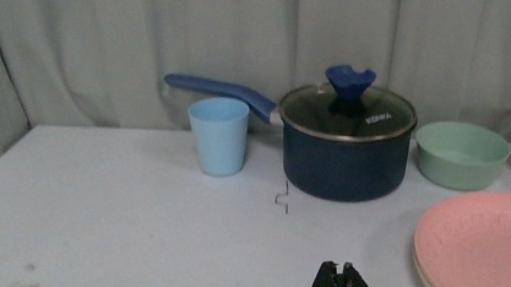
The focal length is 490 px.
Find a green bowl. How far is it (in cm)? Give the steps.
Position in the image: (450, 146)
Endpoints: (417, 155), (509, 155)
Size in the image = 509 - 417 = 92 px
True size ~ 11.8 cm
Depth = focal length * true size / size in the image = 490 * 11.8 / 92 = 62.8 cm
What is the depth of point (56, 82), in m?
0.69
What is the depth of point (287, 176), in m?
0.64
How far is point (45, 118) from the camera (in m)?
0.75
